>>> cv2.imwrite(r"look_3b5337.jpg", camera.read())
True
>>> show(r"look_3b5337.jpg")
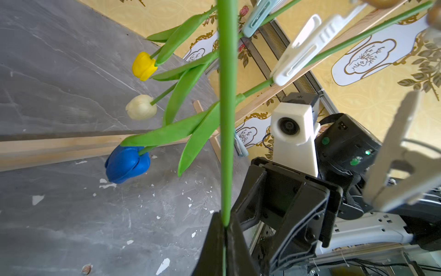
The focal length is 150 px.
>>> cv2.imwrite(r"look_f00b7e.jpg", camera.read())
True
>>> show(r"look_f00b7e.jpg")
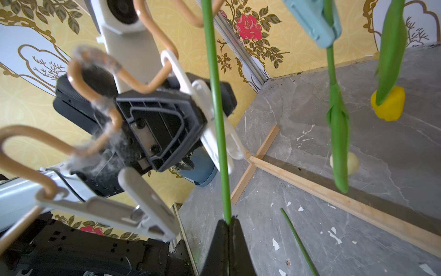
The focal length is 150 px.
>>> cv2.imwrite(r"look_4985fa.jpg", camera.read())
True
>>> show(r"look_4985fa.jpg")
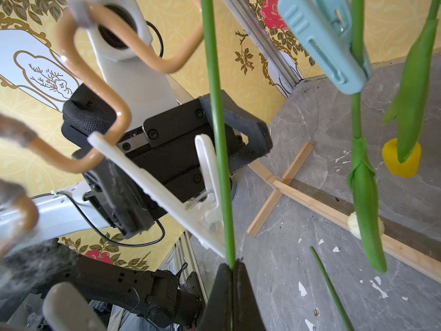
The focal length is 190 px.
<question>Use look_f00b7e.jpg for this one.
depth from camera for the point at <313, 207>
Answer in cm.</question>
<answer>31.8 cm, roughly.</answer>
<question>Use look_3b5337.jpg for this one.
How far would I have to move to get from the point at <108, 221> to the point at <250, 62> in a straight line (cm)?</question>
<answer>~80.1 cm</answer>
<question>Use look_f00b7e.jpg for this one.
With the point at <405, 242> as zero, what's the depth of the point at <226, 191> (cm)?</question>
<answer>Just about -12.7 cm.</answer>
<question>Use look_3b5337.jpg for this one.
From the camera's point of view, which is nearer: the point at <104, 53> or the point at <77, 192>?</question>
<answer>The point at <77, 192> is nearer the lens.</answer>
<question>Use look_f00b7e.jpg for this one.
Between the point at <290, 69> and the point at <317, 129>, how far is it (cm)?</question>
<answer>roughly 35.9 cm</answer>
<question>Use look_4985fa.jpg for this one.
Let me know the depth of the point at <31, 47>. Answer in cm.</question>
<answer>The camera is 50.4 cm from the point at <31, 47>.</answer>
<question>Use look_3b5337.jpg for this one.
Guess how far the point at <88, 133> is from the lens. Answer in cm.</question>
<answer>I'd estimate 25.4 cm.</answer>
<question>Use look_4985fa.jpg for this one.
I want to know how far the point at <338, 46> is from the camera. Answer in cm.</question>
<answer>The camera is 8.7 cm from the point at <338, 46>.</answer>
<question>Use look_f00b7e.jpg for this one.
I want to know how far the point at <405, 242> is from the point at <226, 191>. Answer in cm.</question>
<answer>Looks like 30.1 cm.</answer>
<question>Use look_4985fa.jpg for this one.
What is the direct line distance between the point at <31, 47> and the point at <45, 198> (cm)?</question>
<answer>~46.5 cm</answer>
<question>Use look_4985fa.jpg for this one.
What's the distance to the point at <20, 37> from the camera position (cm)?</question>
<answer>I'd estimate 49.5 cm.</answer>
